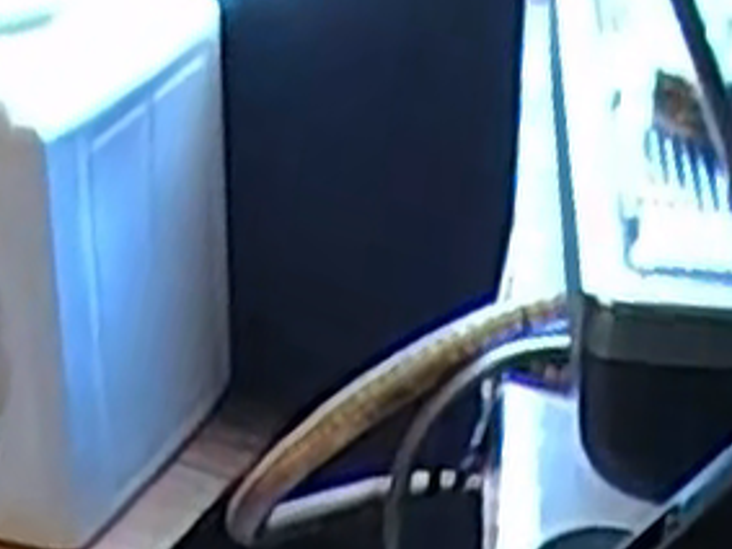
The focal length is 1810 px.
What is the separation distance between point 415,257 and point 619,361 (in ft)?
3.207

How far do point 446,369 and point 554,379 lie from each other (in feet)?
0.190

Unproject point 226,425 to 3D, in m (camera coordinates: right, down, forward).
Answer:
(-0.131, 0.142, 1.694)

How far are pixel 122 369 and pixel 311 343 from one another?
318mm

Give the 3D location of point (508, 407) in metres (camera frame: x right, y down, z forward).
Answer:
(0.075, 0.071, 0.964)

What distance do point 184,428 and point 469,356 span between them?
702 millimetres

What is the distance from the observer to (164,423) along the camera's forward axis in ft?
5.133

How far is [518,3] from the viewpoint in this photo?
1331mm

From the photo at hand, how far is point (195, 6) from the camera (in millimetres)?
1515

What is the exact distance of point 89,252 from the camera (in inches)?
55.83

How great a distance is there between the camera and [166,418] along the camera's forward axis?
1.567 m

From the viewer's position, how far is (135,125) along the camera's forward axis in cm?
144.3

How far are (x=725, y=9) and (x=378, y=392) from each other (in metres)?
0.266

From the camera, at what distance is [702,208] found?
764 mm

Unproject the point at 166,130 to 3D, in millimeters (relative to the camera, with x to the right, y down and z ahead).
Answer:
(-165, -119, 1500)

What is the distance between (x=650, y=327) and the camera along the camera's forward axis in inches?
25.82

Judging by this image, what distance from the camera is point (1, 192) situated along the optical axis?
1.341 m
